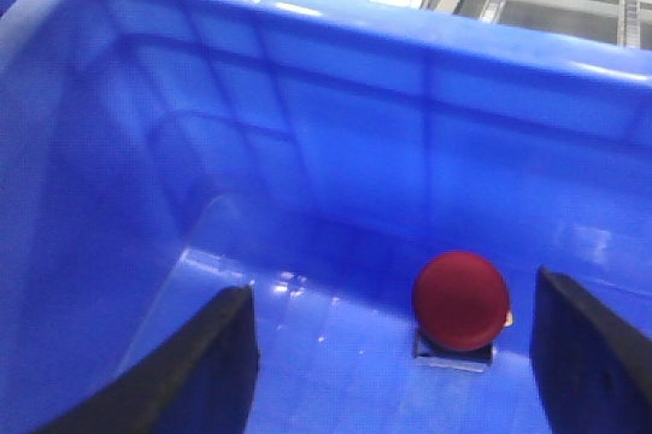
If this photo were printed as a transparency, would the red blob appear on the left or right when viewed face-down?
left
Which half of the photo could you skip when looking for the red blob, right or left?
left
